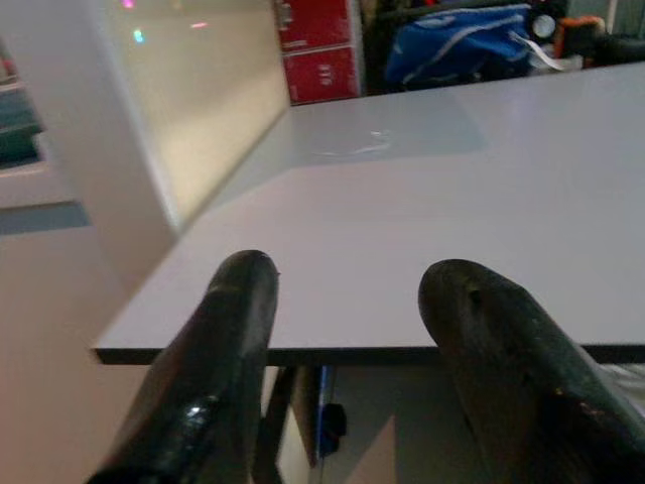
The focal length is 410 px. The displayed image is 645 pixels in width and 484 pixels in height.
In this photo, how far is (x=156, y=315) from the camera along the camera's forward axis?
278mm

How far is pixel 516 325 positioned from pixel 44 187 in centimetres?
41.1

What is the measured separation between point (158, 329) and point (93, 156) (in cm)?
17.1

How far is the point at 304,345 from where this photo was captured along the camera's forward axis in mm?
226

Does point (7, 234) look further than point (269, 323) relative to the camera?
Yes

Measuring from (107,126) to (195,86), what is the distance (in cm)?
15.8

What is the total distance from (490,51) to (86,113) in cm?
74.3

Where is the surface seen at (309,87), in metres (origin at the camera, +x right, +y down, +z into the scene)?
(-0.026, -0.311, 0.843)

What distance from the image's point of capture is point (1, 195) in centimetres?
37.4

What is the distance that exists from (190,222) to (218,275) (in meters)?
0.358

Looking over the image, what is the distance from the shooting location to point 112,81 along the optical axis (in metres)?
0.323

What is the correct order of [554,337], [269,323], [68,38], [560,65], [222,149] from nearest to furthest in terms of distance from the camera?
[554,337] < [269,323] < [68,38] < [222,149] < [560,65]

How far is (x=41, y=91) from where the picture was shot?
1.029 ft

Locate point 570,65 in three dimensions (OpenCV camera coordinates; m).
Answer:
(0.485, -0.336, 0.791)

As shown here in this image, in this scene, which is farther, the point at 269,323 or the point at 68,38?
the point at 68,38

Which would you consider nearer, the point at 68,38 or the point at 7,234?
the point at 68,38

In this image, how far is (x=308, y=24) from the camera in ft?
2.593

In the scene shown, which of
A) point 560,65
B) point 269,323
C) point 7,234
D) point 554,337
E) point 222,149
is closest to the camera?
point 554,337

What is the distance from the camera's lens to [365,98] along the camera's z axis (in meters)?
0.805

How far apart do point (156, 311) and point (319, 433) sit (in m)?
0.665

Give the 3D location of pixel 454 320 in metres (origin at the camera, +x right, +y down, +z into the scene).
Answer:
(0.027, 0.017, 0.084)

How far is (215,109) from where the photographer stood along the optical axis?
1.671 feet

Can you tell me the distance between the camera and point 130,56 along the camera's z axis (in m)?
0.353
